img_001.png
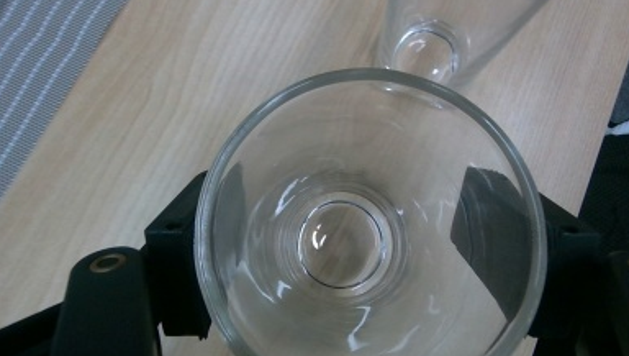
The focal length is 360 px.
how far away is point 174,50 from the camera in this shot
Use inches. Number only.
8.8
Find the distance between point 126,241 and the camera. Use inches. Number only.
7.9
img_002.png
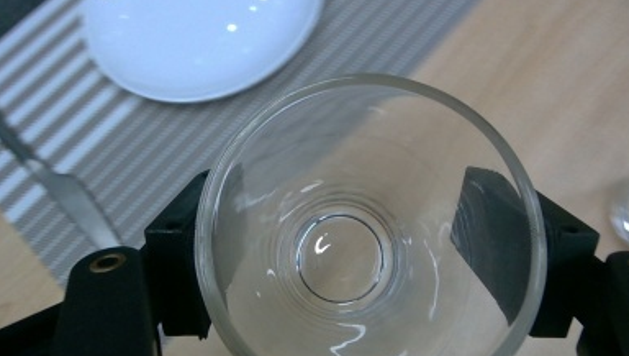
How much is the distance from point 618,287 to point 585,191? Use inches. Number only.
8.6
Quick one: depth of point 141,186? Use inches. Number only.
10.7
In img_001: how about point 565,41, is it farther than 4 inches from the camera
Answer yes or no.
yes
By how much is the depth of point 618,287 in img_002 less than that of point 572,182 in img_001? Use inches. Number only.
5.4
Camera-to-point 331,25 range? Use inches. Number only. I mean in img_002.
11.4
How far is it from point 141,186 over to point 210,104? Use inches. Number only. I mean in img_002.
3.2
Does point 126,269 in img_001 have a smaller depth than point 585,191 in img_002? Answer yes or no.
yes
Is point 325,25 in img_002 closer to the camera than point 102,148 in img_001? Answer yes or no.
no
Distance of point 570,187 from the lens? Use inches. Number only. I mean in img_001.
7.8
